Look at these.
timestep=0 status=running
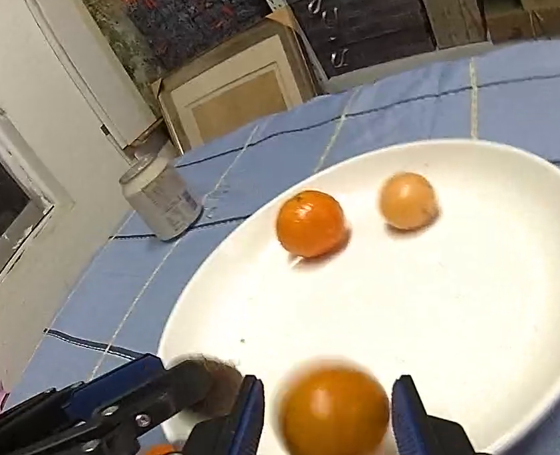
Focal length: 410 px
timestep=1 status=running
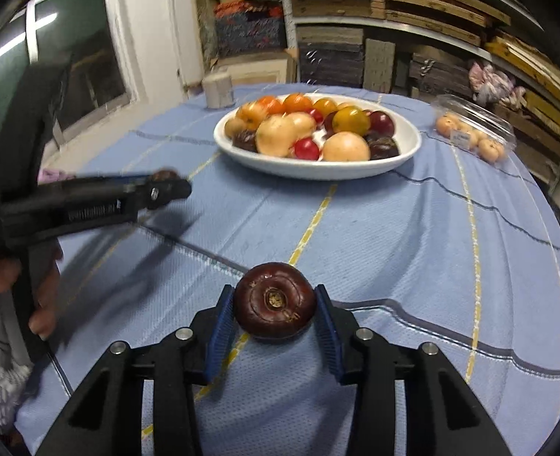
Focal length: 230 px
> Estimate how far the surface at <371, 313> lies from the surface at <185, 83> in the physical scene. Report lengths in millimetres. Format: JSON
{"value_mm": 1679}
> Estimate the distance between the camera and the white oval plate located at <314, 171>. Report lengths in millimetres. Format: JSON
{"value_mm": 182}
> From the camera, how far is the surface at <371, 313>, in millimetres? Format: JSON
{"value_mm": 116}
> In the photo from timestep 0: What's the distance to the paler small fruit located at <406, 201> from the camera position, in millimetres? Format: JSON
{"value_mm": 246}
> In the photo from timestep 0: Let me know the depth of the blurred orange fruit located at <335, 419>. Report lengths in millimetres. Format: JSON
{"value_mm": 113}
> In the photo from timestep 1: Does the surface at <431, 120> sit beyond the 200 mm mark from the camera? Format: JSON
{"value": true}
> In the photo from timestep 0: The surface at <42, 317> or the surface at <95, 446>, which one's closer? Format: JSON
{"value": "surface at <95, 446>"}
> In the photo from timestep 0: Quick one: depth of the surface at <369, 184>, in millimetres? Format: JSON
{"value_mm": 302}
